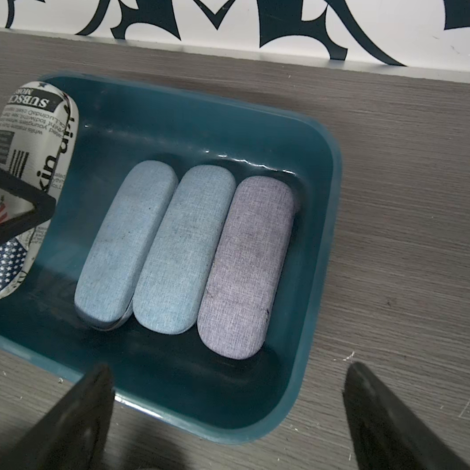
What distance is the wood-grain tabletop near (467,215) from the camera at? 12 inches
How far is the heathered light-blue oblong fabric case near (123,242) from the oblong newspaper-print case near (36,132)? 4 inches
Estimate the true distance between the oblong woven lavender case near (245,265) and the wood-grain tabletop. 9 inches
